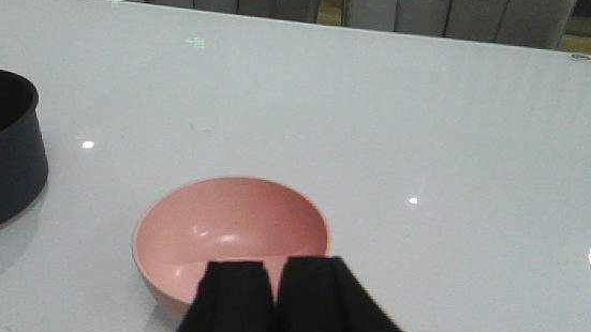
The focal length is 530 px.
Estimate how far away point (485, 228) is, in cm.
45.4
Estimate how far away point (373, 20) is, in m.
1.203
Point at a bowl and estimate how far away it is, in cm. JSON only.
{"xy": [224, 217], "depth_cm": 41.0}
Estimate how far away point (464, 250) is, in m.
0.431
